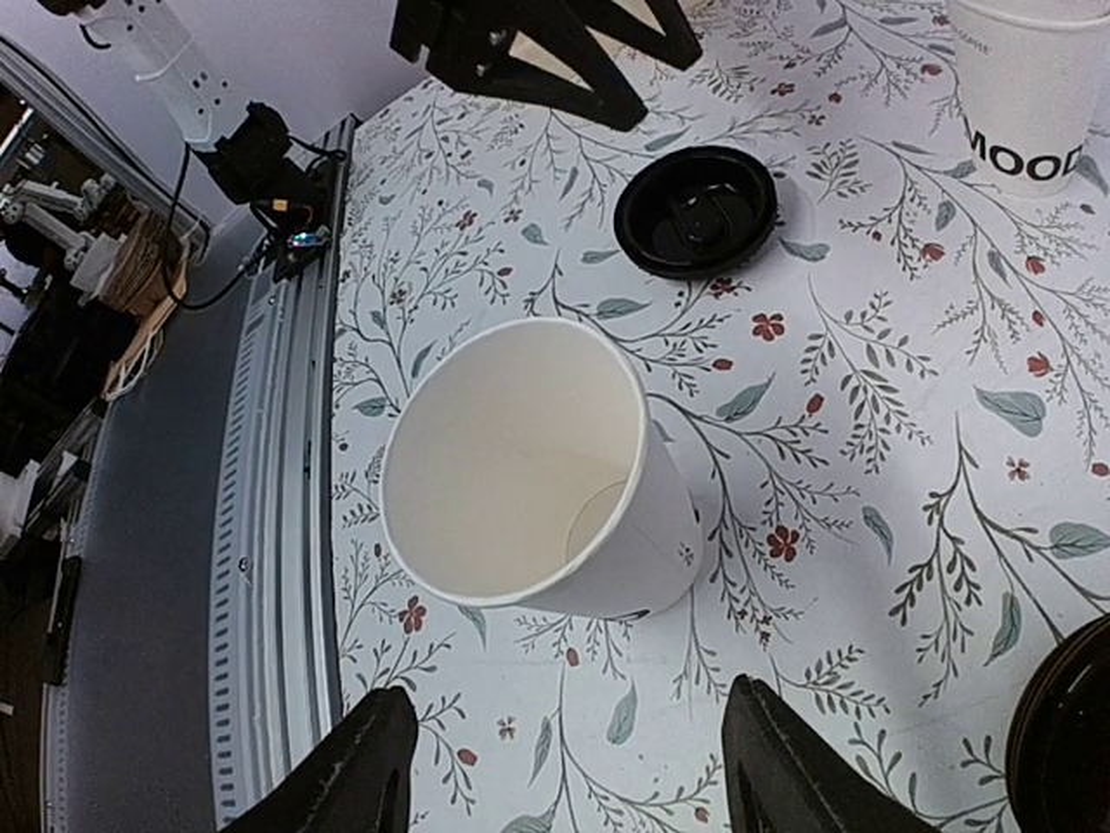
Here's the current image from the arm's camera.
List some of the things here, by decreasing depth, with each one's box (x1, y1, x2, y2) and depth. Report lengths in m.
- small black bowl: [614, 146, 777, 279], 0.314 m
- white cup: [382, 319, 702, 620], 0.226 m

